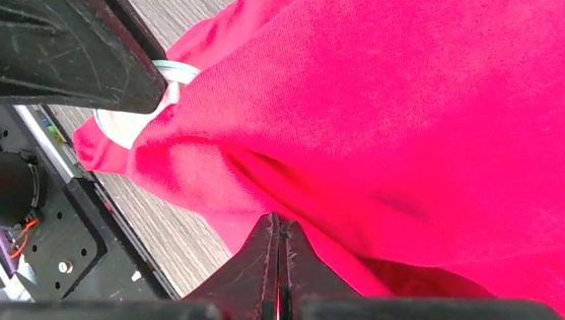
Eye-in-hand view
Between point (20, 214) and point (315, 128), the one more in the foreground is point (315, 128).
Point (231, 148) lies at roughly 5.7 inches from the camera.
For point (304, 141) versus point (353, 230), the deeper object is point (353, 230).
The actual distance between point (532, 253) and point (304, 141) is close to 4.0 inches.
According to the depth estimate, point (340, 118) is 5.7 inches from the camera.
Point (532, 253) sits 6.5 inches from the camera.
